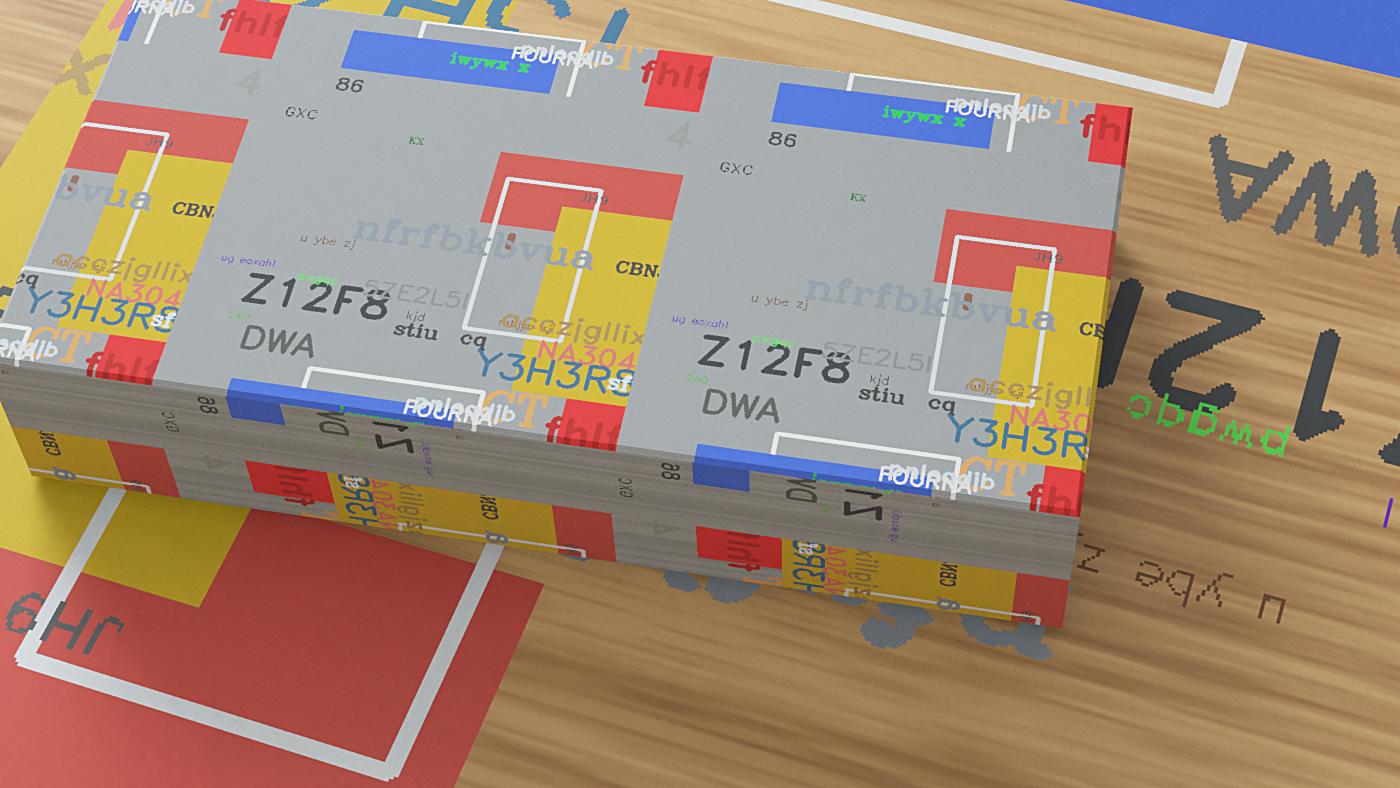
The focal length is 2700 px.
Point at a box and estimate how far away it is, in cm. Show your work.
Location: (579, 301)
Opposite edges: (38, 230), (1098, 367)
Span in pixels = sqrt((1098 - 38)^2 + (367 - 230)^2) = 1069 px
Physical span: about 17.7 cm
Depth = focal length * physical span / span in pixels = 2700 * 17.7 / 1069 = 44.7 cm
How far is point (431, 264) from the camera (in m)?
0.446
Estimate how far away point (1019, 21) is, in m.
0.521
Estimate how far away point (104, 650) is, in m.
0.447
